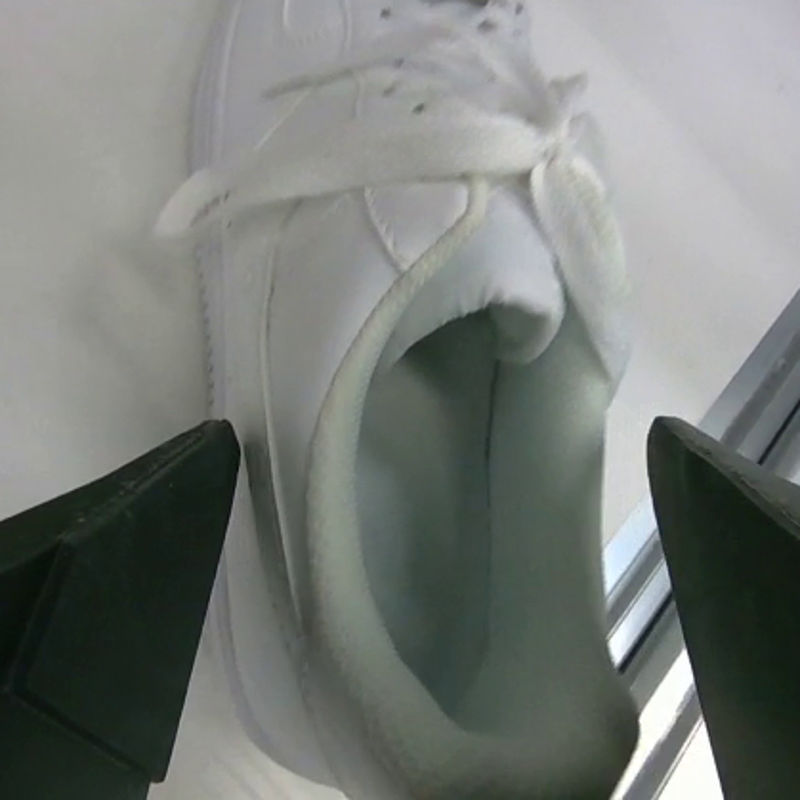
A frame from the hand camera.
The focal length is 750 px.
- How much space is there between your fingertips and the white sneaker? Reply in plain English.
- 4.6 cm.
